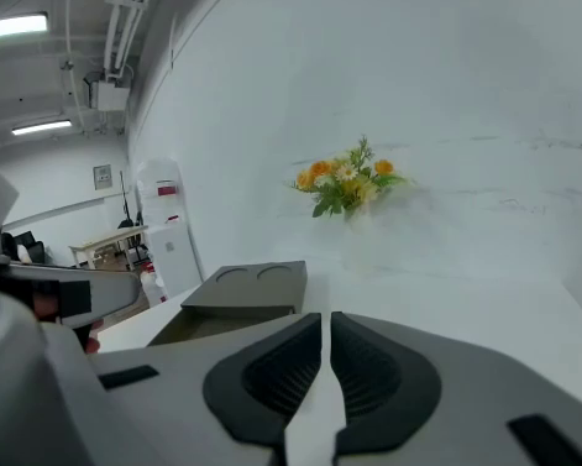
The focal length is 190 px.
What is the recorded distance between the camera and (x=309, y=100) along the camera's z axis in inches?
17.64

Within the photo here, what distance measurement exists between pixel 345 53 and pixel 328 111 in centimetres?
16.3

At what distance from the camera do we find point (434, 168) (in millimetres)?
299

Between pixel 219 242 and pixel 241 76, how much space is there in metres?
0.81

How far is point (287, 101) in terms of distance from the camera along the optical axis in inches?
19.61

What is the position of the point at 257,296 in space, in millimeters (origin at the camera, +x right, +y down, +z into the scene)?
(-65, 119, 351)

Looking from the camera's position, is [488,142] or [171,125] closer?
[488,142]

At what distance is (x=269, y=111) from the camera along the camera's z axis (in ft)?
1.82

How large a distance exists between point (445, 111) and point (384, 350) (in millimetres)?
433

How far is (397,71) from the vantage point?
28.0 centimetres

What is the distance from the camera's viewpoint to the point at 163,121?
53.43 inches

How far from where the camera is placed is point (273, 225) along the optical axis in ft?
2.23

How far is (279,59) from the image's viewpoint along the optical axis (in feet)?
1.54

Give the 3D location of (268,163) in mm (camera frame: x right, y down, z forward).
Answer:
(-80, -234, 617)

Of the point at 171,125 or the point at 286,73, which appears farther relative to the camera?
the point at 171,125

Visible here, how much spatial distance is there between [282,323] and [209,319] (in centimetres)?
33.3

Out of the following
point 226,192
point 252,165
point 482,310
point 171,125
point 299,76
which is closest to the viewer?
point 482,310

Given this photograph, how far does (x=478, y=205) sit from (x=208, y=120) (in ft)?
3.63

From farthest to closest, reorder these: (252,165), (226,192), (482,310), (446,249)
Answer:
(226,192), (252,165), (446,249), (482,310)

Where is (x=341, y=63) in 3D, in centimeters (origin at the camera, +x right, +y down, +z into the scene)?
(11.1, -42.9, 35.5)

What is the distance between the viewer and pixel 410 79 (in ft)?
0.89

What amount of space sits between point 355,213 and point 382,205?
0.277ft

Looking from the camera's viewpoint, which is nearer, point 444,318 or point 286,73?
point 444,318
